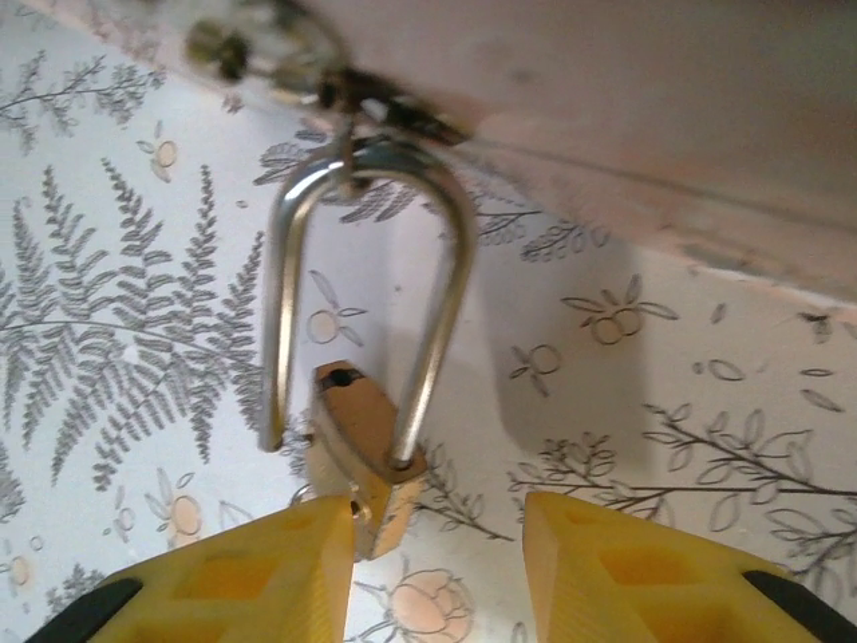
Prompt: Is my end effector aligned on the brass padlock located at (364, 456) inside 3 centimetres?
[a] Yes
[b] No
Response: a

Prompt: which direction should the robot hand go, and how much, to face the tiny brass-gold padlock located at (352, 411) straight on
Response: left 1.7 centimetres and up 1.0 centimetres

Prompt: How much more forward travel do the fingers need to be level with the tiny brass-gold padlock located at (352, 411)?
Response: 2.0 centimetres

Prompt: Approach-axis distance from fingertips to the brass padlock located at (364, 456), please.
Response: 1.0 centimetres

